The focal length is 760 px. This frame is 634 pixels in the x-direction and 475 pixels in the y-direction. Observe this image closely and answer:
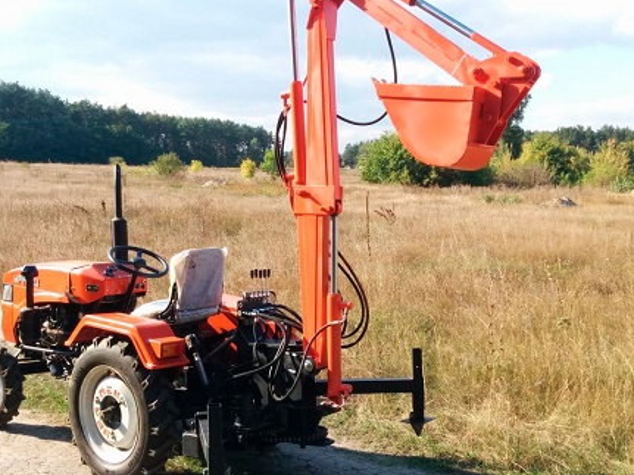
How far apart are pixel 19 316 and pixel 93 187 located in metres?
30.6

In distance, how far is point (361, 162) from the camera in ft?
163

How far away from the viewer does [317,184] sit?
4.56 m

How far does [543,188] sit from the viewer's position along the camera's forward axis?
3631 centimetres

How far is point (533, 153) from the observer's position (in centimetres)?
5309

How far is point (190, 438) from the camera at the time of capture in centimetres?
438

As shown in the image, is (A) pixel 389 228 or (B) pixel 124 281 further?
(A) pixel 389 228

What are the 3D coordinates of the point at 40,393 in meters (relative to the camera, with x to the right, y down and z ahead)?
(-2.50, 1.41, 6.85)

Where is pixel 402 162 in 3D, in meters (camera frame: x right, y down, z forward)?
(5.07, -4.46, 45.16)

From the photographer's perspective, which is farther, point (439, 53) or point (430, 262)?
point (430, 262)

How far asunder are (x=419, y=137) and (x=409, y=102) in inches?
7.7

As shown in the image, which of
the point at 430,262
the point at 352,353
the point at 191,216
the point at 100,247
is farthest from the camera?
the point at 191,216

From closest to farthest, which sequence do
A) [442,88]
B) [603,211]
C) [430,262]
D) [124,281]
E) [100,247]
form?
[442,88], [124,281], [430,262], [100,247], [603,211]

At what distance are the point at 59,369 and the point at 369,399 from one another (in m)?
2.56

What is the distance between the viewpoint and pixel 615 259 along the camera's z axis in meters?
11.1

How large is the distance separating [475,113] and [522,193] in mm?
28753

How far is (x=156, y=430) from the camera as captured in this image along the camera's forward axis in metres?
4.52

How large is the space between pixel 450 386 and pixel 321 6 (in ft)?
11.2

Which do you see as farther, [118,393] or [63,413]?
[63,413]

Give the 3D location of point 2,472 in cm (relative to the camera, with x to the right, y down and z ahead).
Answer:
(-215, 160, 518)

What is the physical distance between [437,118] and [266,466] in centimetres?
279

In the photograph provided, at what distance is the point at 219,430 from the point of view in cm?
411

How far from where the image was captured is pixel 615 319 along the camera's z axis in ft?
23.5
